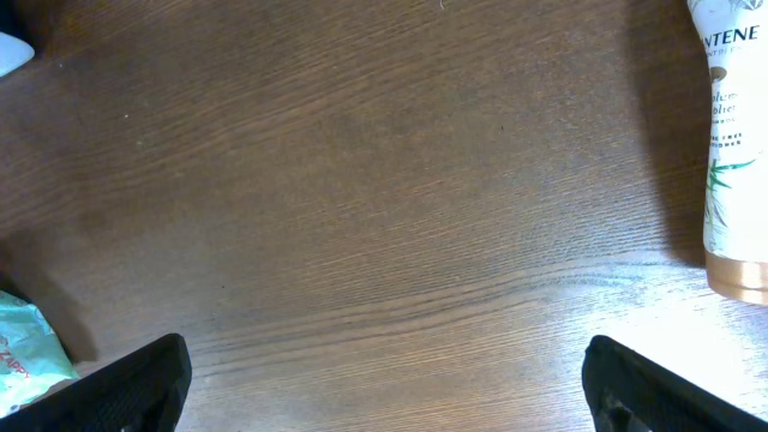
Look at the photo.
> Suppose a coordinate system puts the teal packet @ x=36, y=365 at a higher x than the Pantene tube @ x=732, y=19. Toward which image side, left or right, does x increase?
left
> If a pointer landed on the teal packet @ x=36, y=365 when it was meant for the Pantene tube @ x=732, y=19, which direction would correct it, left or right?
right
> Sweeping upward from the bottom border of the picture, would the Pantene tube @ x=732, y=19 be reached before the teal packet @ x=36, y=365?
no
